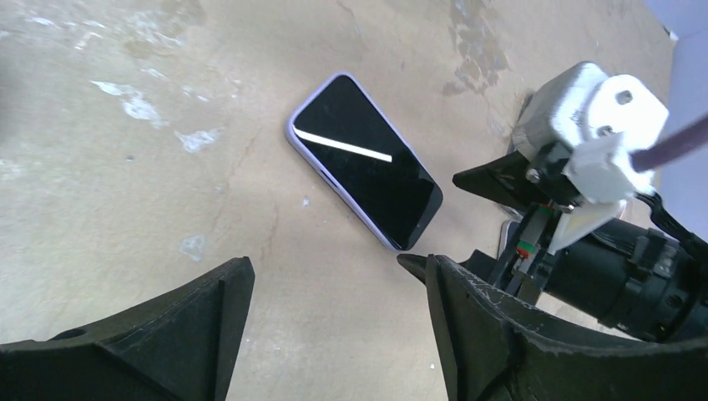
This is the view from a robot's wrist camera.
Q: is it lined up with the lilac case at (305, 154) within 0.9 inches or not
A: No.
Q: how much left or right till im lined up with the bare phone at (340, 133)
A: 0.3 inches left.
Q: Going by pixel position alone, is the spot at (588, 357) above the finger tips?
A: No.
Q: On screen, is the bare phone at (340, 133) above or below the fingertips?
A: Above.
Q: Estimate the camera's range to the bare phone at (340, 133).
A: 10.9 inches.
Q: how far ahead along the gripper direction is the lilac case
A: 4.9 inches.
